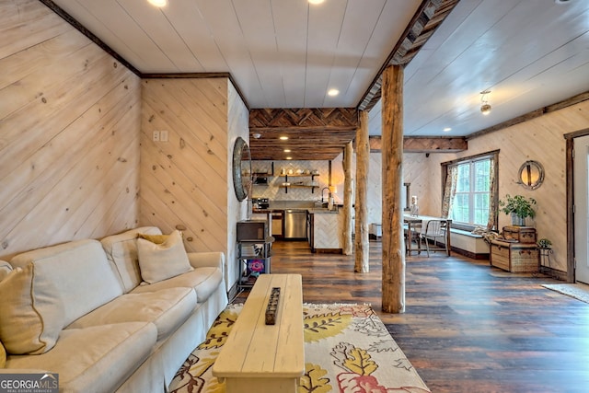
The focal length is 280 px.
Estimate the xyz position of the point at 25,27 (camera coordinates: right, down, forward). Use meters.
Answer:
(-1.87, -1.17, 1.92)

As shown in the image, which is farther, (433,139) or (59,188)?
(433,139)

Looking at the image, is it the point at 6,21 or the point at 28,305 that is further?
the point at 6,21

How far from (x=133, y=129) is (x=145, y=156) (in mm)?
329

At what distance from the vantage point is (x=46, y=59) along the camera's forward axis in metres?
2.08

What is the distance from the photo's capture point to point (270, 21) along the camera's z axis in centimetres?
236

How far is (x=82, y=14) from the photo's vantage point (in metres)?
2.26

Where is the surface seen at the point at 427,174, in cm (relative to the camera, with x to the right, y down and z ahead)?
(408, -68, 851)

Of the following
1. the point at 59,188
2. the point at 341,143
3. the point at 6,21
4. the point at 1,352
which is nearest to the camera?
the point at 1,352

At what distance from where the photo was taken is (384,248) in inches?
121

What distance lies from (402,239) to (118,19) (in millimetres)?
3384

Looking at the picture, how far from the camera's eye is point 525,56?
9.49ft

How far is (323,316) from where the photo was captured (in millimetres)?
2975

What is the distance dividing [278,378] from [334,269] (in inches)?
147

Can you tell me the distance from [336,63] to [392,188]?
60.5 inches

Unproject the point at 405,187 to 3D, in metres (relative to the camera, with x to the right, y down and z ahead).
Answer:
(3.38, -0.28, 8.44)

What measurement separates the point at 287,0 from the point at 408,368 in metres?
2.91

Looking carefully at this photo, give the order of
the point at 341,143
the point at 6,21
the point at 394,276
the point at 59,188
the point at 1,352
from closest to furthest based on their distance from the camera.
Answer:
1. the point at 1,352
2. the point at 6,21
3. the point at 59,188
4. the point at 394,276
5. the point at 341,143

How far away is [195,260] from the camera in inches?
116

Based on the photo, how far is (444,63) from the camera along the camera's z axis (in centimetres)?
307

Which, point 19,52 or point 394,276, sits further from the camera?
point 394,276

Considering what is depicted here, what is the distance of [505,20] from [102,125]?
3.74m

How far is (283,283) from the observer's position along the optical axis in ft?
8.22
